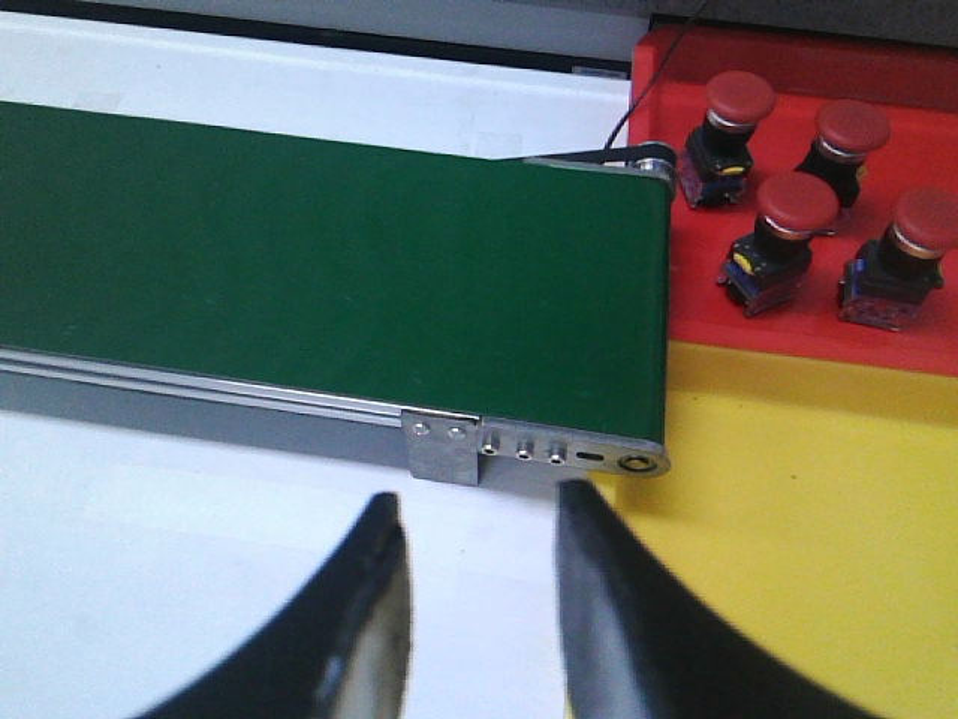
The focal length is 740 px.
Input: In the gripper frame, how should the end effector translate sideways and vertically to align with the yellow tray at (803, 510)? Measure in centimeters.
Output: 15.4 cm to the right, 13.0 cm down
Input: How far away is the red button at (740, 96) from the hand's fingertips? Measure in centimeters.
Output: 36.4 cm
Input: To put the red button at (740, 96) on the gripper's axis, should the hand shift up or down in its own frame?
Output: up
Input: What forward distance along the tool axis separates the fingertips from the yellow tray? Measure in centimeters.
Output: 21.0 cm
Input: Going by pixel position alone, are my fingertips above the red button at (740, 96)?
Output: no
